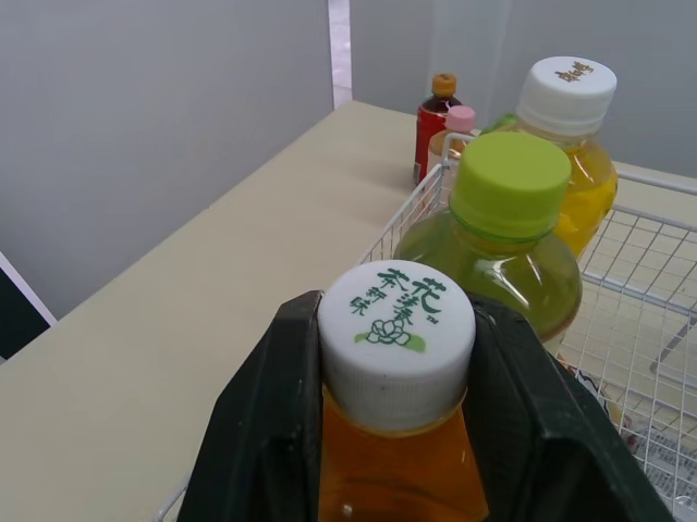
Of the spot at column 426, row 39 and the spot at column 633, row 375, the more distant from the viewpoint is the spot at column 426, row 39.
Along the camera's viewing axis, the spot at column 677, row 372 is 36.4 centimeters out.
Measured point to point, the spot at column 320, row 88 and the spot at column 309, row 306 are 98.5 centimeters apart.
